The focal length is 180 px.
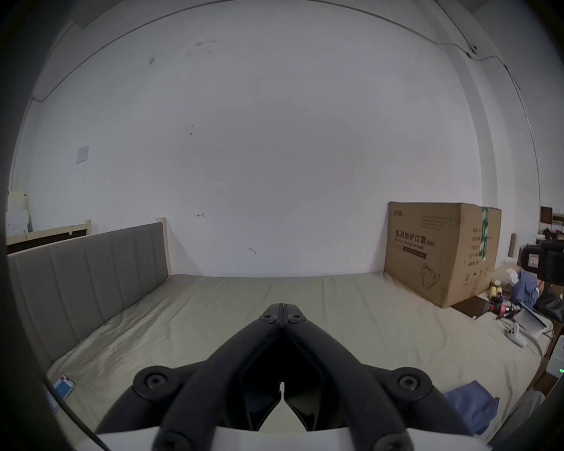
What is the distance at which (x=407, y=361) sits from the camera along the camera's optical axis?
37.0cm

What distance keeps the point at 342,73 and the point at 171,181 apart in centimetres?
145.8

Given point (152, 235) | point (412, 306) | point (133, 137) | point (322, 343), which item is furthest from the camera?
point (133, 137)

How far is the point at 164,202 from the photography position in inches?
42.34

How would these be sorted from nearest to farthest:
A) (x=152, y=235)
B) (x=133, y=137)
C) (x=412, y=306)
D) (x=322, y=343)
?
1. (x=322, y=343)
2. (x=412, y=306)
3. (x=152, y=235)
4. (x=133, y=137)

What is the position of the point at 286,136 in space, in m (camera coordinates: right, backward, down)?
(0.026, -1.071, -0.558)

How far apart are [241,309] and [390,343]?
0.607 m

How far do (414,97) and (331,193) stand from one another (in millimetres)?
1209

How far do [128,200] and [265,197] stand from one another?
1.041m

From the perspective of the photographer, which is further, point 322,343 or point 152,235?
point 152,235

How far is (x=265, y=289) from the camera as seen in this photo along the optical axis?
96.2 centimetres

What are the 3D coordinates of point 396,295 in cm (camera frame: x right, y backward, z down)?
(60.0, -80.0, 36.9)

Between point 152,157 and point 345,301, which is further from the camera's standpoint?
point 152,157

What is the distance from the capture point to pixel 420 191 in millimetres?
1149

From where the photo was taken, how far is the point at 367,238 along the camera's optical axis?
1.171m

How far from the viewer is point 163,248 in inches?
40.78

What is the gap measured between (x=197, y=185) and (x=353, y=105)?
119.6 centimetres

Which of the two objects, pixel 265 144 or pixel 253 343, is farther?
pixel 265 144

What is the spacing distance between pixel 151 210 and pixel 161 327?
851mm

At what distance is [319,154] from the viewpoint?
109.3 cm

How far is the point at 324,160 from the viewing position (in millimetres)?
1099

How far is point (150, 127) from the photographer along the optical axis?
1.007 metres

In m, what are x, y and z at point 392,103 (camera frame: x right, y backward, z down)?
(0.854, -1.057, -0.950)
